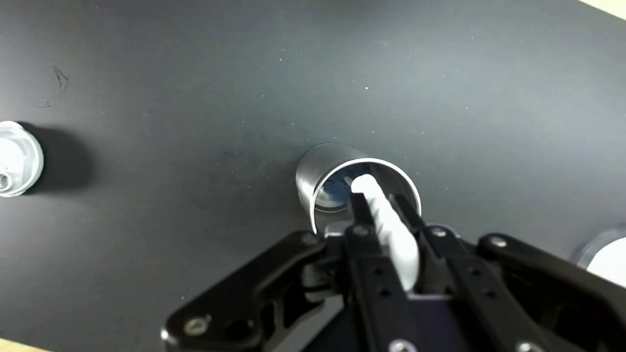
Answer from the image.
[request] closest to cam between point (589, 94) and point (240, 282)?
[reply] point (240, 282)
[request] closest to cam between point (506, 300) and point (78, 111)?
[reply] point (506, 300)
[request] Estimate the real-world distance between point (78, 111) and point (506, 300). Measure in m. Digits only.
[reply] 0.529
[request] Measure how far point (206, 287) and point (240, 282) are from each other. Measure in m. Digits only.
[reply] 0.445
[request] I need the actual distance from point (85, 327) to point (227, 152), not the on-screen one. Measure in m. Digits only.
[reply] 0.314
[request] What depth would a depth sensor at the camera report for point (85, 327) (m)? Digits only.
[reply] 0.498
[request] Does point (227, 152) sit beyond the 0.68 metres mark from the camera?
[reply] No.
